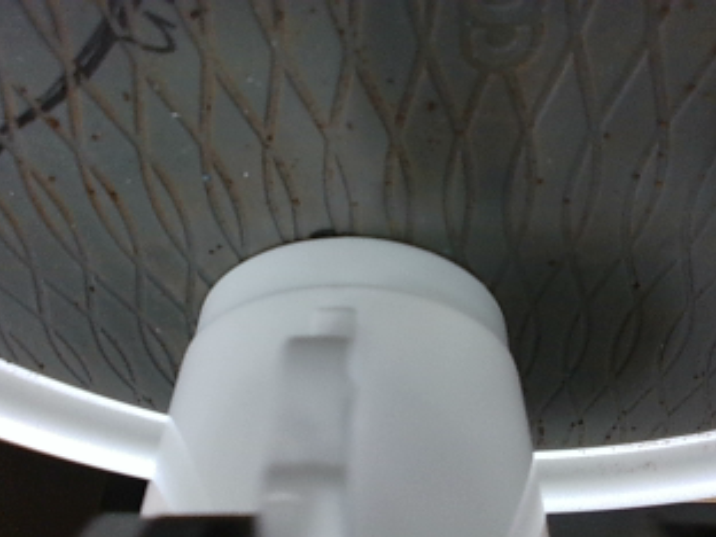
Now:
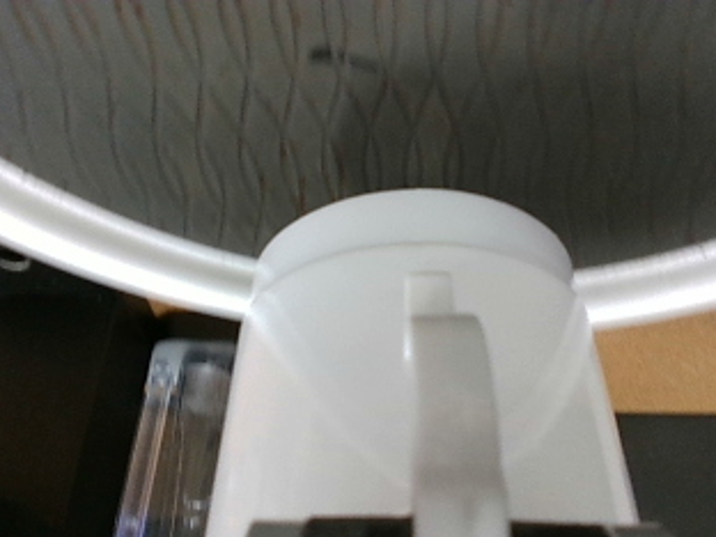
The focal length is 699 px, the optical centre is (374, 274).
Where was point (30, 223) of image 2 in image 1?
[0, 413]
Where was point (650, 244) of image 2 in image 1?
[709, 417]
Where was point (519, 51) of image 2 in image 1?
[557, 241]
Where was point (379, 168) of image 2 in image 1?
hidden
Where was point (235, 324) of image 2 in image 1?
hidden
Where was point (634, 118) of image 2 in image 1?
[693, 302]
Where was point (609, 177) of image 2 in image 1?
[662, 357]
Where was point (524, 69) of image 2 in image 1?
[562, 258]
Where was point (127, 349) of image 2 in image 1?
hidden
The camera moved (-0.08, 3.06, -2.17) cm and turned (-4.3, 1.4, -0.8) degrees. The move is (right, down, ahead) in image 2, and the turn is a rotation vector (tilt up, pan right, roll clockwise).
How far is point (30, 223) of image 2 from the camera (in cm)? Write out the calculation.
Match in image 1: (0, 413)
Lens distortion: small
Corrected for the turn = (0, 413) rotated by (4.3, -1.4, 0.8) degrees = (-19, 355)
Shift in y = 355 - 223 = 132 px
Pixels from centre = 355 - 274 = 81 px
Depth = (focal length × move down - pixels from centre × move ahead) / shift = (699 × 3.06 - 81 × (-2.17)) / 132 = (2138.94 - (-175.77)) / 132 = 2314.71 / 132 = 17.5 cm
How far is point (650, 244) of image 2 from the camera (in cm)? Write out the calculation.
Match in image 1: (709, 417)
Lens distortion: small
Corrected for the turn = (709, 417) rotated by (4.3, -1.4, 0.8) degrees = (683, 366)
Shift in y = 366 - 244 = 122 px
Pixels from centre = 366 - 274 = 92 px
Depth = (focal length × move down - pixels from centre × move ahead) / shift = (699 × 3.06 - 92 × (-2.17)) / 122 = (2138.94 - (-199.64)) / 122 = 2338.58 / 122 = 19.2 cm
